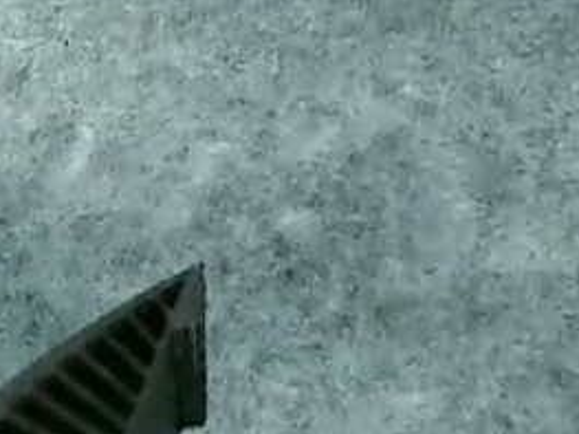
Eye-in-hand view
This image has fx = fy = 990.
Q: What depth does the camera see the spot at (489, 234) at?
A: 172 mm
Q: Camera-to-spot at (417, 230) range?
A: 173 mm
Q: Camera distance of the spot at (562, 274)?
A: 171 mm
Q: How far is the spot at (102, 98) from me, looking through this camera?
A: 180 mm
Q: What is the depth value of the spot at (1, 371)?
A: 172 mm
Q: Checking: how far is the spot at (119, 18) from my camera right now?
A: 182 mm
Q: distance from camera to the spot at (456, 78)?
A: 176 mm
